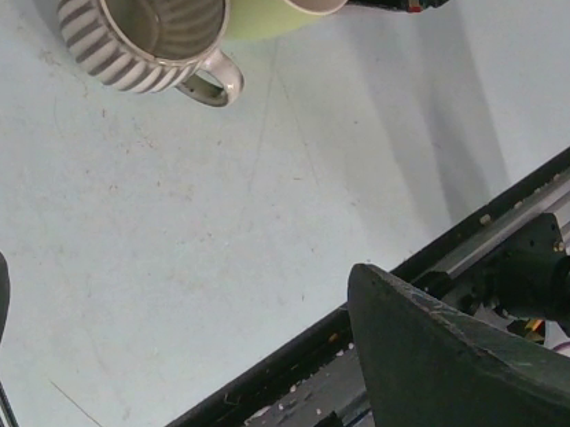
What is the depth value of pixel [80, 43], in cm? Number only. 33.7
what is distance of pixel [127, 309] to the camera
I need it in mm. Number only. 397
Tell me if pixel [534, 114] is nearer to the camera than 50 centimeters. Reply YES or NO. NO
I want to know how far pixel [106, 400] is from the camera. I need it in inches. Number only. 15.2
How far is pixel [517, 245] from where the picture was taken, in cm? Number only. 63.0
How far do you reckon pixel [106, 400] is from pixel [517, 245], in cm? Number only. 43.3
